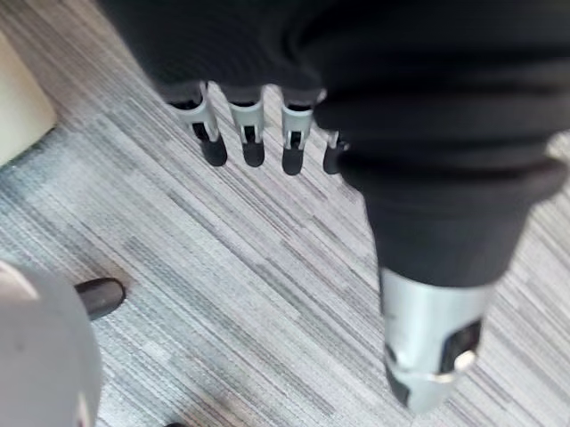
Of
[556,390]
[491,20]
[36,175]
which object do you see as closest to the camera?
[491,20]

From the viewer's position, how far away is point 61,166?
0.541 meters

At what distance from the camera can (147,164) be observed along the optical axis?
1.906 ft

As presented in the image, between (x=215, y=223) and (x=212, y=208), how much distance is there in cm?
3.4

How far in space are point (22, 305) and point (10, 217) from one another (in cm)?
53.9

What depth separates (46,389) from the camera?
136 mm

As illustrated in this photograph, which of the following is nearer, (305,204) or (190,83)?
(190,83)

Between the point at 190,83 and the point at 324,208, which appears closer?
the point at 190,83

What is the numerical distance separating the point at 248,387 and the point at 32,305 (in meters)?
0.515

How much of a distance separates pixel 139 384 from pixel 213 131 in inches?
22.96

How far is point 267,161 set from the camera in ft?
2.128

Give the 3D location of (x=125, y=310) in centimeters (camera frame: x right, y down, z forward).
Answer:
(-33.1, 17.6, 53.4)

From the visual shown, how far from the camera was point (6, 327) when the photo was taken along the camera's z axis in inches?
5.08

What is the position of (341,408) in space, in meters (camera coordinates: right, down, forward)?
(0.109, 0.414, 0.599)

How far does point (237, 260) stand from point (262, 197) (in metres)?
0.154

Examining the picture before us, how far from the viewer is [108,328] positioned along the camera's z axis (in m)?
0.523

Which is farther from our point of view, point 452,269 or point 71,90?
point 71,90

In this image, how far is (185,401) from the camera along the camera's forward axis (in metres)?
0.536

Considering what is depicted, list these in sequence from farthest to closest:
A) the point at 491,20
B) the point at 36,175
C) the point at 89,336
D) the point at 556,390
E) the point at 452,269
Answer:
the point at 556,390
the point at 36,175
the point at 89,336
the point at 452,269
the point at 491,20

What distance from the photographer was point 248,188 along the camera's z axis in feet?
2.054

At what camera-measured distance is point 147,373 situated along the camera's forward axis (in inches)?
20.80

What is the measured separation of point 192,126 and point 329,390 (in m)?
0.643

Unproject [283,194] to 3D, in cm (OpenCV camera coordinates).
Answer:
(-2.1, -6.6, 64.9)
